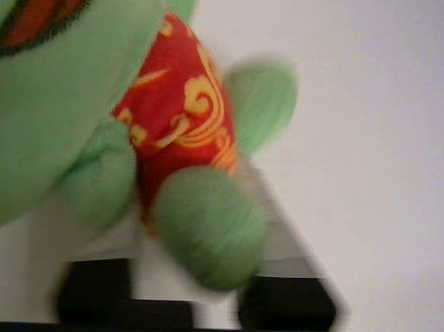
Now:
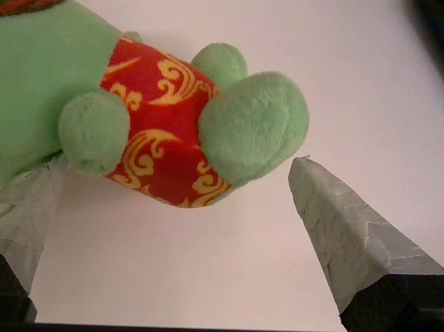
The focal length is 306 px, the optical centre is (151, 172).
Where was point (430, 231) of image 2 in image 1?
out of view
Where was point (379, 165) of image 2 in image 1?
out of view
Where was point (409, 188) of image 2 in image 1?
out of view
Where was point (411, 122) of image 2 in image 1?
out of view
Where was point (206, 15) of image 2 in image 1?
out of view
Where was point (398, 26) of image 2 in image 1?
out of view
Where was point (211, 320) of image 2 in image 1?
out of view
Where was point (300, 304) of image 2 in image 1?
out of view
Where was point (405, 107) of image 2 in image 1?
out of view
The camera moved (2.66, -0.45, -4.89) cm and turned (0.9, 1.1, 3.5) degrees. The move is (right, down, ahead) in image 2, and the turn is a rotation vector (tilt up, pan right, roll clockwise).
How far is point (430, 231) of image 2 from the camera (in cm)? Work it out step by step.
Same point in image 1: out of view, so can't triangulate
Depth by eye ~ 25.8 cm
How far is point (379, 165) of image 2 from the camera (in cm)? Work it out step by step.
Same point in image 1: out of view, so can't triangulate
Depth by eye ~ 27.3 cm
